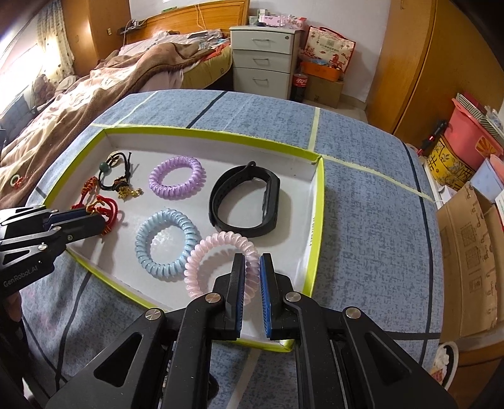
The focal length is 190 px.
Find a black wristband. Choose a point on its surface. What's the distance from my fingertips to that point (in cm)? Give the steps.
Where the fingertips would meet: at (252, 264), depth ~ 12.9 cm
Black wristband: at (235, 176), depth ~ 15.8 cm
Forward = object depth - fingertip depth = 15.8 - 12.9 = 2.9 cm
Right of the fingertips ~ -1.4 cm
Down from the fingertips ~ -6.5 cm
Straight-line distance = sqrt(forward**2 + right**2 + down**2) = sqrt(2.9**2 + (-1.4)**2 + (-6.5)**2) = 7.3 cm
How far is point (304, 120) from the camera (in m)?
0.23
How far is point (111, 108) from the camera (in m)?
0.28
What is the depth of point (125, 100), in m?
0.30
